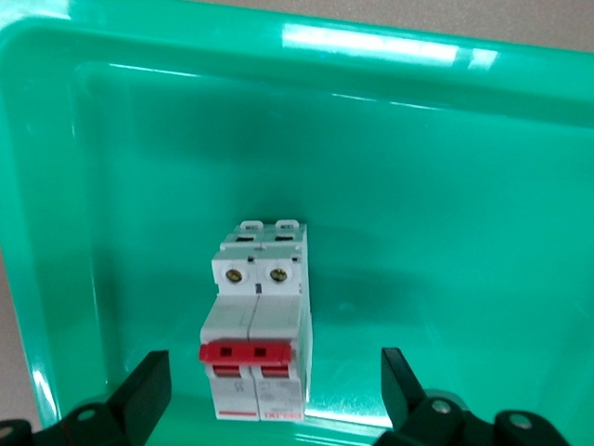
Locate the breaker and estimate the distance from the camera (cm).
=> (255,321), 13 cm
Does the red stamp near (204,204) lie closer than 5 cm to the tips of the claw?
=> no red stamp in view
